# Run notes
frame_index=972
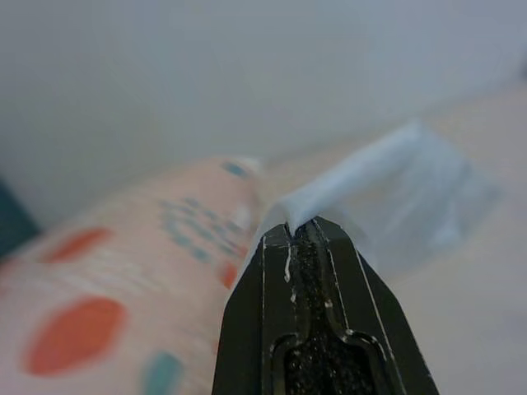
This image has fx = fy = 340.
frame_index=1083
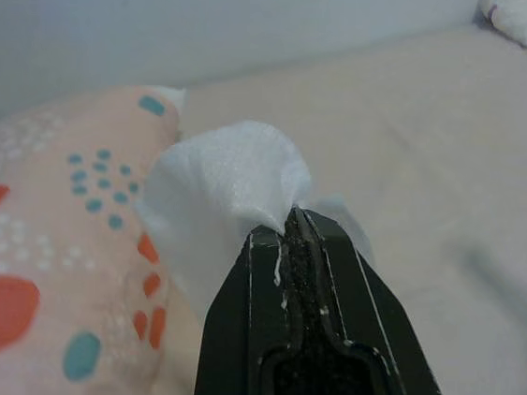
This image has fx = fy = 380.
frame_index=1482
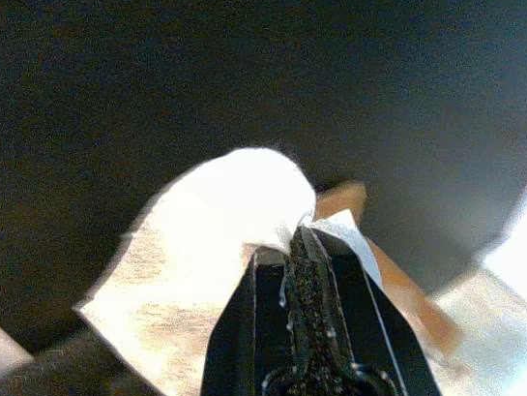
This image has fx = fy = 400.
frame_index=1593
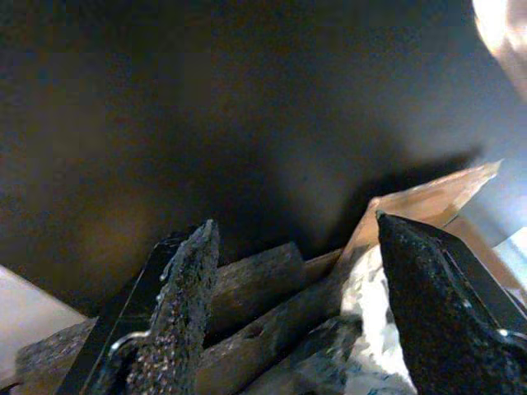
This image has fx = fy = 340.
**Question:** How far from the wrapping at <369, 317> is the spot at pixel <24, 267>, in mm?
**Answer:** Around 276 mm, point to point.

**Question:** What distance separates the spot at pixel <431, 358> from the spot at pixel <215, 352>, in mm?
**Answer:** Around 261 mm.

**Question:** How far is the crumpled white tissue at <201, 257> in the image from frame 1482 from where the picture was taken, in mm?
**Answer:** The crumpled white tissue at <201, 257> in the image from frame 1482 sits about 107 mm away.

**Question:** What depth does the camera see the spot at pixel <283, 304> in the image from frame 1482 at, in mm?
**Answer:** Roughly 73 mm.

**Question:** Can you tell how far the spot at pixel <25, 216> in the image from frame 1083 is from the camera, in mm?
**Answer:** 302 mm or so.

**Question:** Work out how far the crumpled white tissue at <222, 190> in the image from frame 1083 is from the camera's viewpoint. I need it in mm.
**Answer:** Depth: 108 mm.

